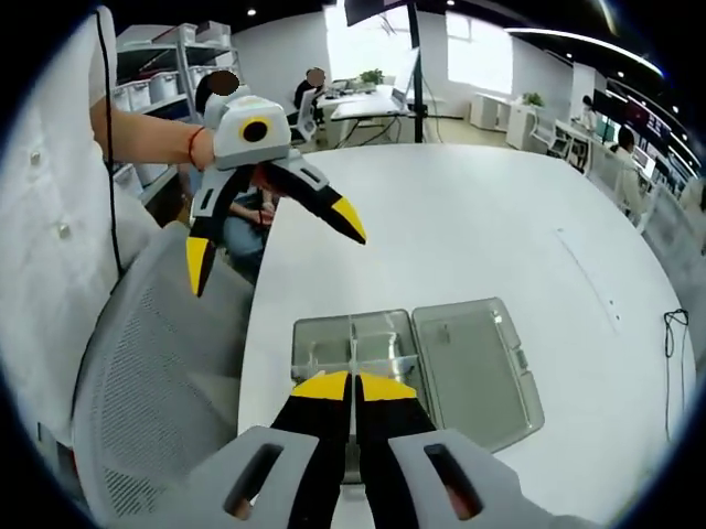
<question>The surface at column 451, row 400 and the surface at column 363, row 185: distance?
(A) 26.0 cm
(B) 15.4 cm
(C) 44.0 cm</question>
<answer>(C) 44.0 cm</answer>
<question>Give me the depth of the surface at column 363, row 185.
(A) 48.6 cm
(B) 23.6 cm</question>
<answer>(A) 48.6 cm</answer>
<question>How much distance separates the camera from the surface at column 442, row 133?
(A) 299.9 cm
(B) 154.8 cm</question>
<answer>(A) 299.9 cm</answer>
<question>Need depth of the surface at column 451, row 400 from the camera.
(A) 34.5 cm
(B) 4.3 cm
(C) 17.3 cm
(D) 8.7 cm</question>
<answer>(C) 17.3 cm</answer>
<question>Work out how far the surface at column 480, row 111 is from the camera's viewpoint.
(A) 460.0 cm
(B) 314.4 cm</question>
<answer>(B) 314.4 cm</answer>
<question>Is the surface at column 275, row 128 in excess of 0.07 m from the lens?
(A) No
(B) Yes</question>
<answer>(B) Yes</answer>
